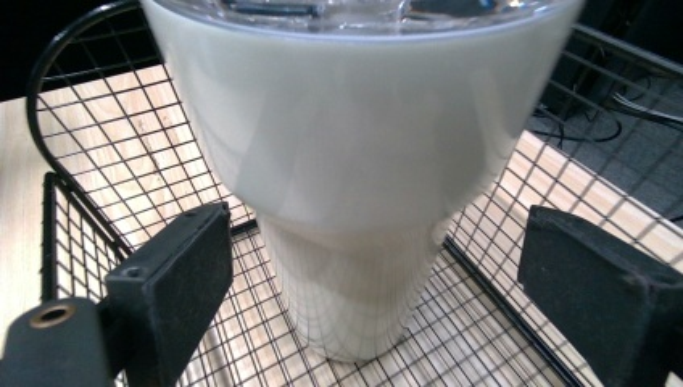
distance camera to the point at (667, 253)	253 mm
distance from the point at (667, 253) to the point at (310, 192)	306 mm
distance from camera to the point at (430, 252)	121 mm
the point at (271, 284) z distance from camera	235 mm
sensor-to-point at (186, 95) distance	76 mm
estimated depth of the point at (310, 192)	74 mm
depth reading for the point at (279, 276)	146 mm
